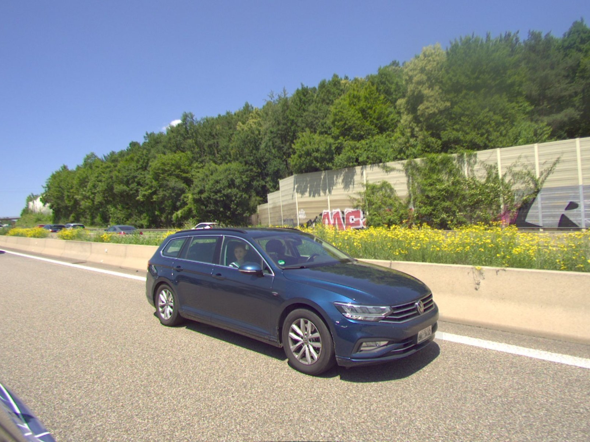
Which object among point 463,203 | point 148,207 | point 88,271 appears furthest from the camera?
point 148,207

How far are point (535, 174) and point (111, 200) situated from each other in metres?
69.5

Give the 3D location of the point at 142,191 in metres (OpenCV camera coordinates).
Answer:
(-23.65, -4.50, 57.95)

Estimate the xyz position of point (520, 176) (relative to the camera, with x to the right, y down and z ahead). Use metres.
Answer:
(13.65, -2.64, 21.96)

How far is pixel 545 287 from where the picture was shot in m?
4.68

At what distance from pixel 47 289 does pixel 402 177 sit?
23509mm

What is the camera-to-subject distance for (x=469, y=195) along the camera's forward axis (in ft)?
77.9

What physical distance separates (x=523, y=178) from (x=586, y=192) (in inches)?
125

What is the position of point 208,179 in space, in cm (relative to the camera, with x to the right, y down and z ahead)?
(-1130, -525, 4838)

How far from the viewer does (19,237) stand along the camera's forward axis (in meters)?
28.0

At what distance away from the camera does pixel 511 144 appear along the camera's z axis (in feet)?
74.8

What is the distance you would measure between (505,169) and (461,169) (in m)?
2.68

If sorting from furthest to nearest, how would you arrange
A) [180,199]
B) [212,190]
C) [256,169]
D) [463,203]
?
1. [256,169]
2. [180,199]
3. [212,190]
4. [463,203]

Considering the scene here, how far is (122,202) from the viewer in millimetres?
67572

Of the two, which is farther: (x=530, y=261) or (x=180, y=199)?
(x=180, y=199)

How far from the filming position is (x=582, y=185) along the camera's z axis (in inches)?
785

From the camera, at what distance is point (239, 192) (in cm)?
4449

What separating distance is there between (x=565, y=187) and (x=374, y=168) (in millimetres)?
12624

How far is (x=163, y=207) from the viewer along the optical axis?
57.6m

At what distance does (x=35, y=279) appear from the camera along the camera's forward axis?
11111 millimetres

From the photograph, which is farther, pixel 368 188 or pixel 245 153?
pixel 245 153

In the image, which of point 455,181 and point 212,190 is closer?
point 455,181

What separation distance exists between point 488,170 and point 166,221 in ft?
161
